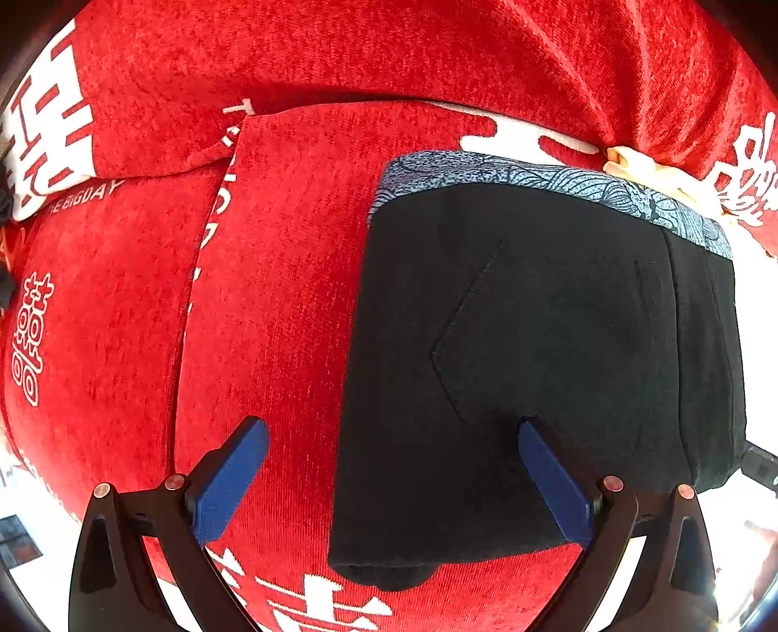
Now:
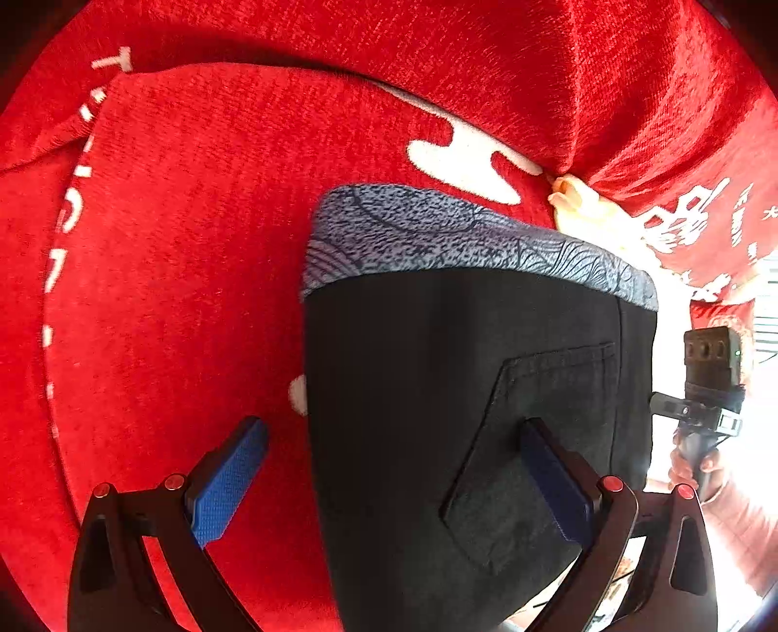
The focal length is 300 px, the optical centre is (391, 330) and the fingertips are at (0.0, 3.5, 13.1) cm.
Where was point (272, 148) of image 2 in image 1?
[360, 153]
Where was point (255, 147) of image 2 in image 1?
[349, 154]
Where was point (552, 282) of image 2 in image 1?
[553, 196]
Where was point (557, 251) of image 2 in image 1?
[554, 171]
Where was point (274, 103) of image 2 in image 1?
[356, 125]
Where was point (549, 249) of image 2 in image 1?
[544, 169]
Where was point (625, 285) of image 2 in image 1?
[666, 214]
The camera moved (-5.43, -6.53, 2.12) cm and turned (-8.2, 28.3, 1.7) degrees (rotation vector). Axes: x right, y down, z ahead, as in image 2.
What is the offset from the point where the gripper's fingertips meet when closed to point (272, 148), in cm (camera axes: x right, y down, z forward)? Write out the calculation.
In image 1: (360, 153)
Lens distortion: too large to triangulate
Estimated depth ~ 11.9 cm
Right of the camera ~ -5.8 cm
Down from the camera ~ -8.9 cm
From the fingertips = (right, down, depth) - fingertips = (-5.8, -8.9, 11.9) - (0.0, 3.5, 13.1) = (-5.8, -12.4, -1.2) cm
Between the fingers? no
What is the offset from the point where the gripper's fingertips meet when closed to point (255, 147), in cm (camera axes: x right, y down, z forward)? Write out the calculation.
In image 1: (349, 154)
Lens distortion: too large to triangulate
Estimated depth ~ 11.5 cm
Right of the camera ~ -6.6 cm
Down from the camera ~ -8.9 cm
From the fingertips = (right, down, depth) - fingertips = (-6.6, -8.9, 11.5) - (0.0, 3.5, 13.1) = (-6.6, -12.4, -1.6) cm
Between the fingers? no
